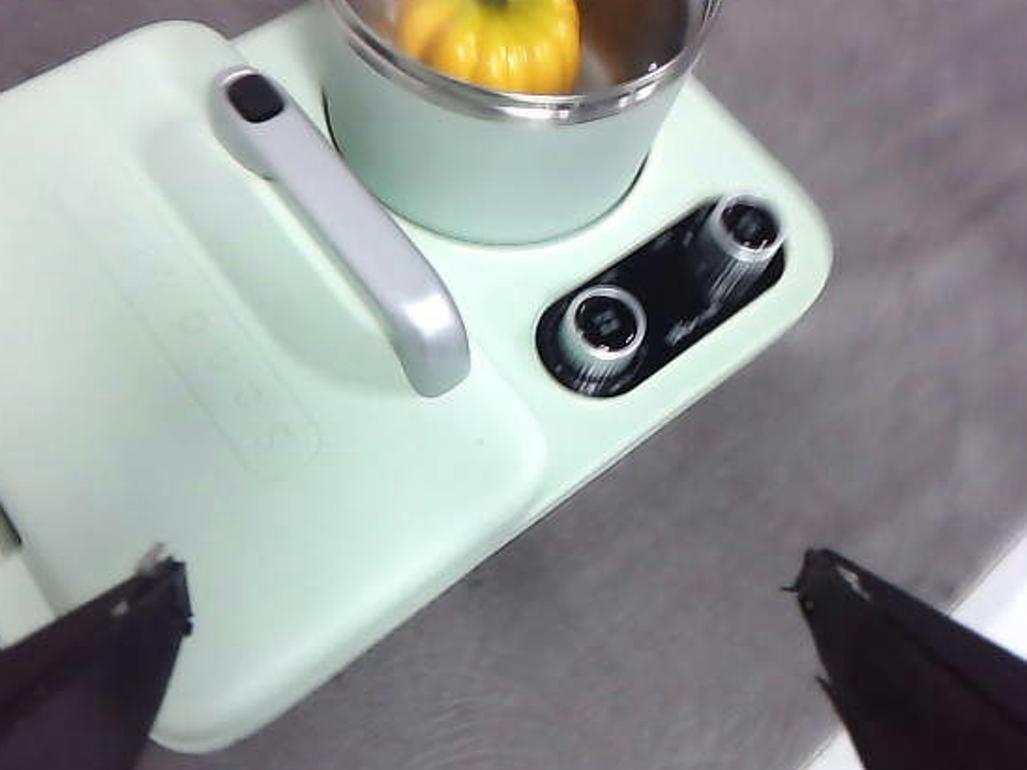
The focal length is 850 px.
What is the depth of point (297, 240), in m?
0.326
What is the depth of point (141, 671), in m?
0.108
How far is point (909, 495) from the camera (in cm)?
41.3
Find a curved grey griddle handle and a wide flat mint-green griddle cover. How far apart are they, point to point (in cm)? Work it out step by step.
Curved grey griddle handle: pixel (343, 227), depth ~ 29.0 cm
Wide flat mint-green griddle cover: pixel (165, 358), depth ~ 30.5 cm
Difference in the image plane ~ 8.0 cm
Depth difference = 30.5 - 29.0 = 1.5 cm
Distance = sqrt(difference in the image plane**2 + depth difference**2) = sqrt(8.0**2 + 1.5**2) = 8.1 cm
